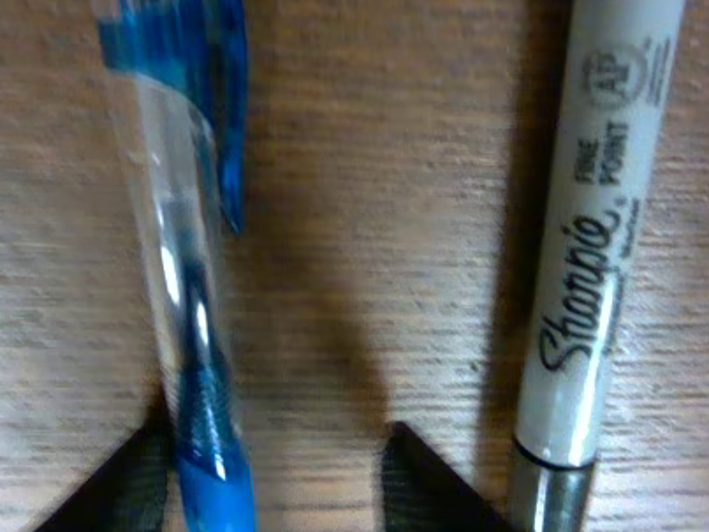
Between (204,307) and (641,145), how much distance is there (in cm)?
5.9

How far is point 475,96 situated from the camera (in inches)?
3.00

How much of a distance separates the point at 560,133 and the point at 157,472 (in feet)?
0.234

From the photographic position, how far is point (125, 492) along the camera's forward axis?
0.066m

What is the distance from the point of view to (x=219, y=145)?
0.235ft

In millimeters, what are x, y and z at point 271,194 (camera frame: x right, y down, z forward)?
(-11, -10, 77)

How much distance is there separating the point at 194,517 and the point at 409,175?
0.217ft

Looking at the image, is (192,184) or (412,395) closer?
(192,184)

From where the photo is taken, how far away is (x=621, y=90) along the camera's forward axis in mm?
67

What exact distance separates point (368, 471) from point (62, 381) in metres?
0.055

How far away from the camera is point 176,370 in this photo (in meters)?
0.083

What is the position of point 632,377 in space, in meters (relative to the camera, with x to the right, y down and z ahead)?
(0.047, 0.019, 0.104)

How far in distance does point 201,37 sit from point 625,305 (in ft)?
0.249

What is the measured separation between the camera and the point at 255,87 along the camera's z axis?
0.070 meters

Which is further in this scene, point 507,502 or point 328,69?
point 507,502

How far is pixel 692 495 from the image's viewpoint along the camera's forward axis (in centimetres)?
12.1

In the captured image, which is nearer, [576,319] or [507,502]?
[576,319]

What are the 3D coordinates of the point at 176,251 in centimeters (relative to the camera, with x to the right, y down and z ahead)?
(-2.4, -0.2, 7.5)

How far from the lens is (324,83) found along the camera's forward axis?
2.83 inches

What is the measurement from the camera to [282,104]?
0.072 m
